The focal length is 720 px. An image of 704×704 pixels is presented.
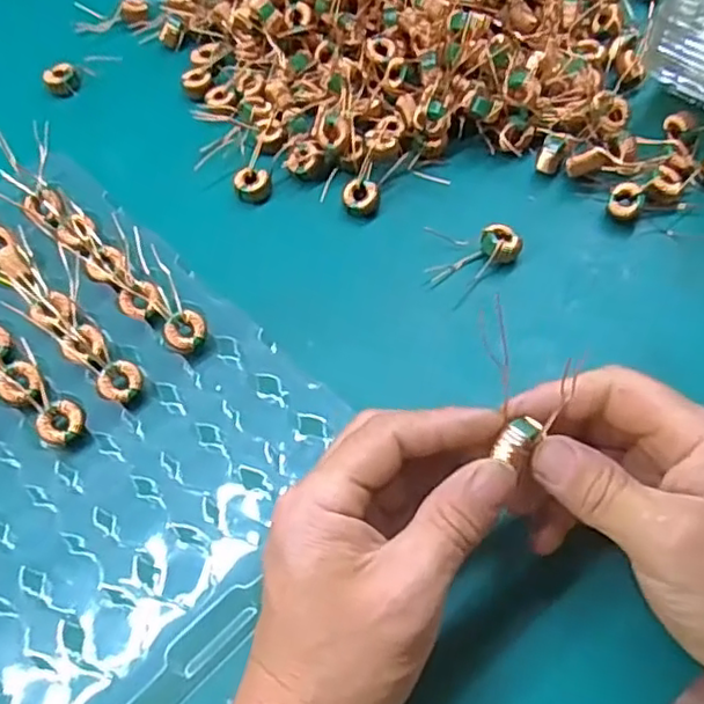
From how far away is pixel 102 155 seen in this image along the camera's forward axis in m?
0.442

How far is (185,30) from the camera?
49.4 centimetres

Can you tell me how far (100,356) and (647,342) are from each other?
28.3cm

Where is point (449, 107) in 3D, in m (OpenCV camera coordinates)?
(0.059, -0.147, 0.428)

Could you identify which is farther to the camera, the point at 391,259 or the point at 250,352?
the point at 391,259

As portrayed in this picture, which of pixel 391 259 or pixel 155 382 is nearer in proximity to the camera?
pixel 155 382

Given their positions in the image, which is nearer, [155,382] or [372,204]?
[155,382]

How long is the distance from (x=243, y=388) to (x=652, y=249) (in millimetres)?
241

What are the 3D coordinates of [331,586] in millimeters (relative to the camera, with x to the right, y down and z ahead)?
(-7, 78, 238)

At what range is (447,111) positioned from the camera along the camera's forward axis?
1.393 feet

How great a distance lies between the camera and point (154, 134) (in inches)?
17.84

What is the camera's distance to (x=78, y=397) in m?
0.348

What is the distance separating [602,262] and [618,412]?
15.7 cm

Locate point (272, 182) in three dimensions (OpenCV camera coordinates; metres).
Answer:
(-0.048, -0.103, 0.433)

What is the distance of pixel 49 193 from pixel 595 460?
12.80 inches

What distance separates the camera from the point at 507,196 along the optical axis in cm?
42.6

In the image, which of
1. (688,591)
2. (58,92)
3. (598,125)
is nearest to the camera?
(688,591)

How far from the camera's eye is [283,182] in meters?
0.434

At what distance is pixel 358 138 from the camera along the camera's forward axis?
42.8cm

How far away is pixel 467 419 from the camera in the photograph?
26.9 centimetres

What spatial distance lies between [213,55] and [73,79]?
95 millimetres

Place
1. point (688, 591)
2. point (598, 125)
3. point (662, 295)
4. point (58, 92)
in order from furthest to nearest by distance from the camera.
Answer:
point (58, 92) > point (598, 125) > point (662, 295) > point (688, 591)
